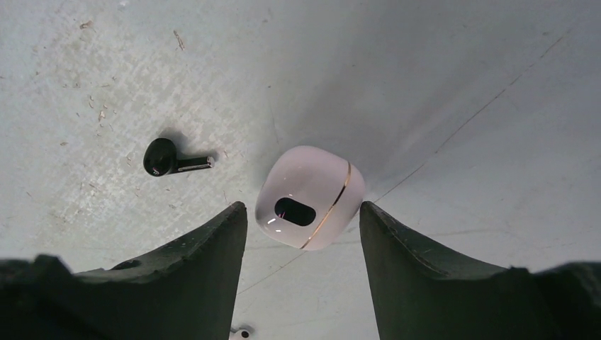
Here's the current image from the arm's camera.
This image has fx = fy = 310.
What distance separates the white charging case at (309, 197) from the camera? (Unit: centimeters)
About 13.0 cm from the camera.
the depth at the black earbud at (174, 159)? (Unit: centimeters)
The black earbud at (174, 159) sits about 14.7 cm away.
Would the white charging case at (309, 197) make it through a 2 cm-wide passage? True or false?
False.
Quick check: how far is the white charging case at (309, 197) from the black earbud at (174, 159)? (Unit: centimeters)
About 6.9 cm, straight-line.
